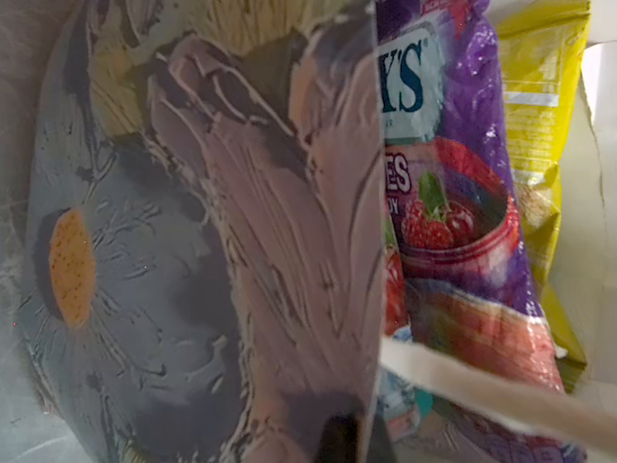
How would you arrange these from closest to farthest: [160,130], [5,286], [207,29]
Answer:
[207,29]
[160,130]
[5,286]

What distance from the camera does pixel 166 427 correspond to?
14.3 cm

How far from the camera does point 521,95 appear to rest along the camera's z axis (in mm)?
219

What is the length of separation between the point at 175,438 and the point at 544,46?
18.5cm

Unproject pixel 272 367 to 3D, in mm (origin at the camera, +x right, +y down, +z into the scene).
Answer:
(-6, 22, 107)

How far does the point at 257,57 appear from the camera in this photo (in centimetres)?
9.4

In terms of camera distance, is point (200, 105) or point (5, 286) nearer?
point (200, 105)

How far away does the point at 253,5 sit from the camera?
91 millimetres

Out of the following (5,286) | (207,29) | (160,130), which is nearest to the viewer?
(207,29)

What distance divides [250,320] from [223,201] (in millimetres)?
22

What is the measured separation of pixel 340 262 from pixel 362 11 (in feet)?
0.116

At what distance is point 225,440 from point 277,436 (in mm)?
19

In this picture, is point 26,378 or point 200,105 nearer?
point 200,105

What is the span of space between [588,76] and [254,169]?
20.5 centimetres

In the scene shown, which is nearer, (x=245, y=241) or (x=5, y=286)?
(x=245, y=241)

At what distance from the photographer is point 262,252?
4.09 inches

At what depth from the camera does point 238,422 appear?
0.120 m

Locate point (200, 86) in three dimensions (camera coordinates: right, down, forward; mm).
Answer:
(-21, -27, 110)

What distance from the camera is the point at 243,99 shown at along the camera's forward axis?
0.326 feet

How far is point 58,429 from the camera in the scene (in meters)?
0.304

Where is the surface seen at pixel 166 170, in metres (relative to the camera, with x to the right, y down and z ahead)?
(-0.032, -0.014, 0.128)

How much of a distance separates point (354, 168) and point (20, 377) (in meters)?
0.265

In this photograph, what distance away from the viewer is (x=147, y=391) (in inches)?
5.88
